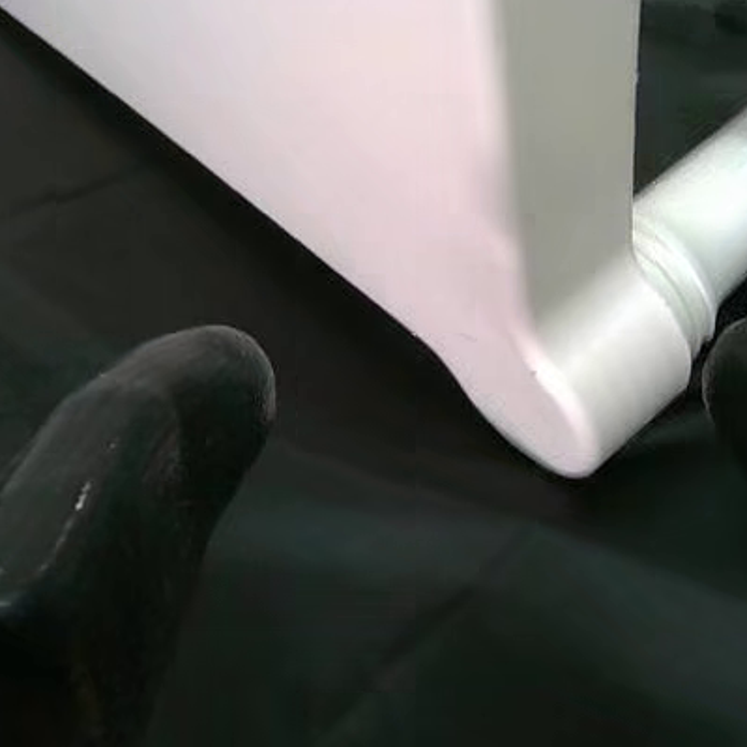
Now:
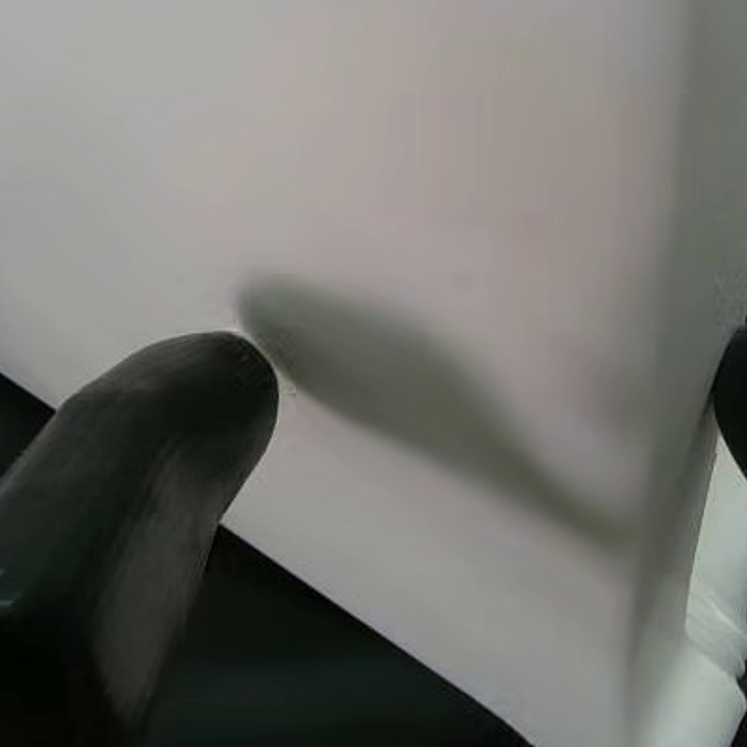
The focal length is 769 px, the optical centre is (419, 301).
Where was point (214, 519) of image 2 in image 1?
on the gripper
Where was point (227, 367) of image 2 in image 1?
on the gripper
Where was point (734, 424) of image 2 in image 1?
on the gripper
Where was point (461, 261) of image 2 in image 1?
out of view
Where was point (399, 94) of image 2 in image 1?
out of view
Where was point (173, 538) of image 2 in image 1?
on the gripper
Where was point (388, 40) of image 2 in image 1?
out of view
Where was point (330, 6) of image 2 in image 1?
out of view
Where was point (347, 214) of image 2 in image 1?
out of view
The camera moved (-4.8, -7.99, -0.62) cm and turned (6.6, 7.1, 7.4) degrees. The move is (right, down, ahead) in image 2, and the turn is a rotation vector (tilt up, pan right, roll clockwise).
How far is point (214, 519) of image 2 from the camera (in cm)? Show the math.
Same point in image 1: it moves with the camera, so can't triangulate
Depth ≈ 8.0 cm
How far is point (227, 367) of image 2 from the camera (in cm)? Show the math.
Same point in image 1: it moves with the camera, so can't triangulate
Depth ≈ 8.2 cm
